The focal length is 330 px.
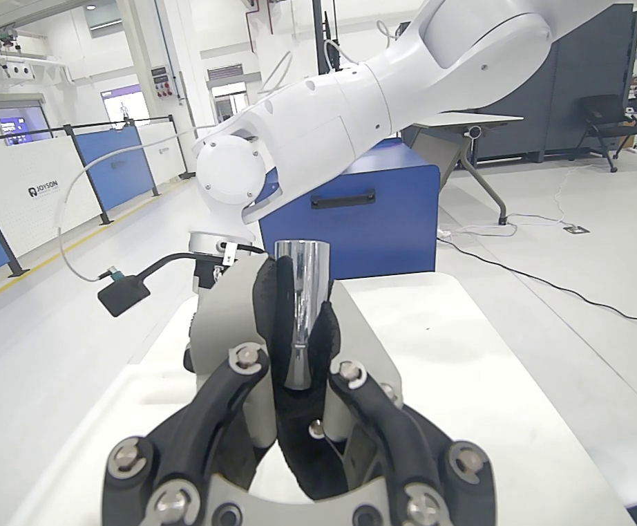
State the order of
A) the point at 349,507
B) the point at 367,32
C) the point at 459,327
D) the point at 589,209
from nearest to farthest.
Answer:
the point at 349,507 < the point at 459,327 < the point at 589,209 < the point at 367,32

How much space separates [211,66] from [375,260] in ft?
25.173

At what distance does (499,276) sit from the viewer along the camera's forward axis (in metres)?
1.866

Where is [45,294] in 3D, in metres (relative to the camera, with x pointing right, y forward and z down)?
(-2.079, 2.330, 0.232)

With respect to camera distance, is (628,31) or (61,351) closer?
(61,351)

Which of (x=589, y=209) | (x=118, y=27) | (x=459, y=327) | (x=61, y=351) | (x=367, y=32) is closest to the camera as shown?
(x=459, y=327)

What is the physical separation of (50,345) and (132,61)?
562.0cm

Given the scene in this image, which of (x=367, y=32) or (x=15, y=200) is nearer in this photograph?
(x=15, y=200)

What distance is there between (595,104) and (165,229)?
4874 millimetres

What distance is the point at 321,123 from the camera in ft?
1.159

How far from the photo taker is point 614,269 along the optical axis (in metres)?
1.793

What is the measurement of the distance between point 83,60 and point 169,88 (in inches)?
69.83

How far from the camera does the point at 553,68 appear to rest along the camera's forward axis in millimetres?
3616

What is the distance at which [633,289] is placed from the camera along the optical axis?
159.8 cm

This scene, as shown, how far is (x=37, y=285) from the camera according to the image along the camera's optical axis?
2523 mm

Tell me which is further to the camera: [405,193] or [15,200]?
[15,200]

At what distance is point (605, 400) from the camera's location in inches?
41.83

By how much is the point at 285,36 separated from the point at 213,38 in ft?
4.782

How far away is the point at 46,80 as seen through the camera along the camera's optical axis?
5296mm

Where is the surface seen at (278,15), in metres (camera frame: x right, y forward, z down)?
(-0.815, 6.829, -5.003)

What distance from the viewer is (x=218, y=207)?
365 millimetres

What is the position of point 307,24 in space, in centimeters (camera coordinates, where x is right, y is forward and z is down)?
(-23.2, 692.3, -485.6)

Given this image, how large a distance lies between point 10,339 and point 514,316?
279.1cm
